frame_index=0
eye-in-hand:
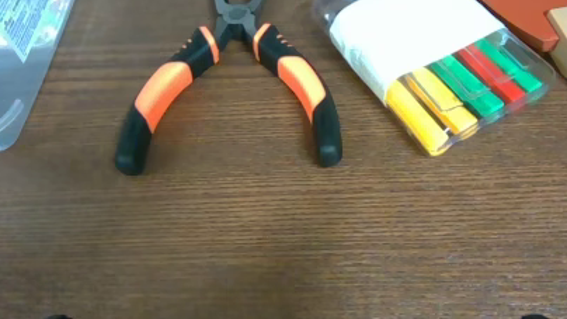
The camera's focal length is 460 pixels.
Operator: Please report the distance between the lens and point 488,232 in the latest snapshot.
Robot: 19.7 cm
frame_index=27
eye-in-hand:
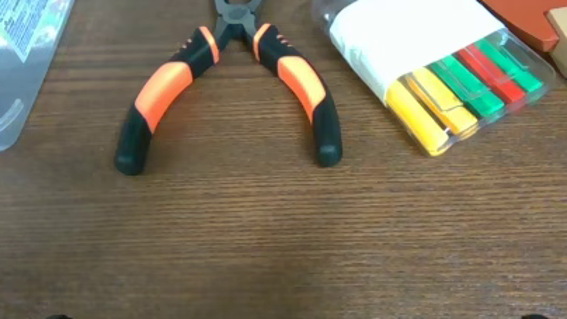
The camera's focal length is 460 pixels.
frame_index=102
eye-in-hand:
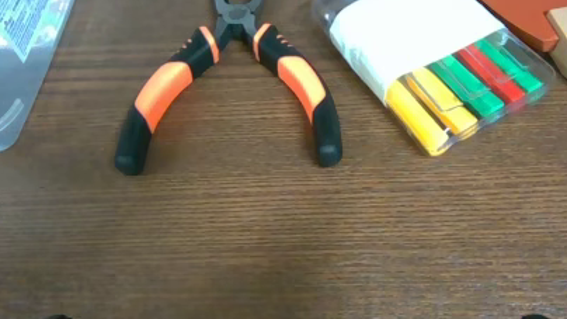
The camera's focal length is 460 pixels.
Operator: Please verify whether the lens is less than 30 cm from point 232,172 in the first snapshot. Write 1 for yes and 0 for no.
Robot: 1
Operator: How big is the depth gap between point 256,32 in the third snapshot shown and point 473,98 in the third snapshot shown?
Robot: 4.1 cm
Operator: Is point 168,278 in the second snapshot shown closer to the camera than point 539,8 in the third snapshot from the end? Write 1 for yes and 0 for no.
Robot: 1
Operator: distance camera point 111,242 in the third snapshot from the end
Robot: 20.6 cm
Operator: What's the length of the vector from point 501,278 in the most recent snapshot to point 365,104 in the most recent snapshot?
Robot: 10.5 cm
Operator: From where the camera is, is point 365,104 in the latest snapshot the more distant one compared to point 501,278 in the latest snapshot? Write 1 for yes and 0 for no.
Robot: 1
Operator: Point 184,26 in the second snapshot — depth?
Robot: 27.8 cm
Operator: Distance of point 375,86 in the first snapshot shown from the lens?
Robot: 22.3 cm
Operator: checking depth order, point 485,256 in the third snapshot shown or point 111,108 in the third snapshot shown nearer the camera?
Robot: point 485,256 in the third snapshot shown
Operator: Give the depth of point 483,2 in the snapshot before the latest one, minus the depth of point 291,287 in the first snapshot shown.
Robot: 6.5 cm
